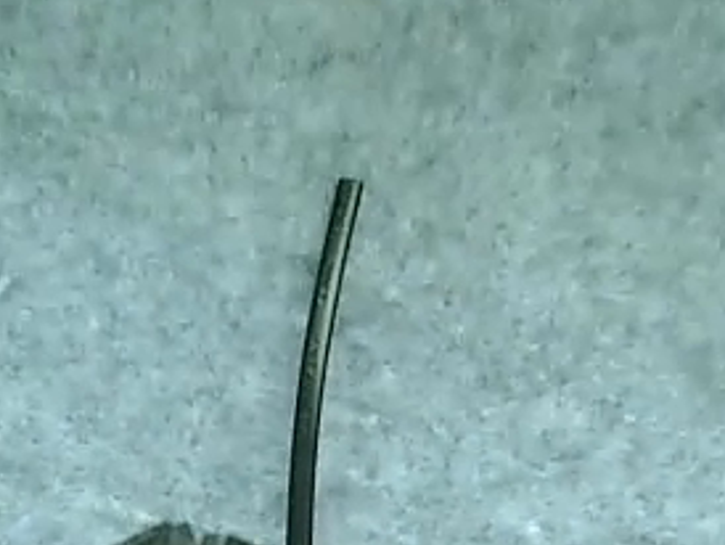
**Question:** Report the depth value at the spot at (305, 496).
**Answer:** 24.9cm

**Question:** Report the depth value at the spot at (400, 414).
**Answer:** 25.6cm

**Question:** Report the depth value at the spot at (429, 501).
**Answer:** 25.7cm

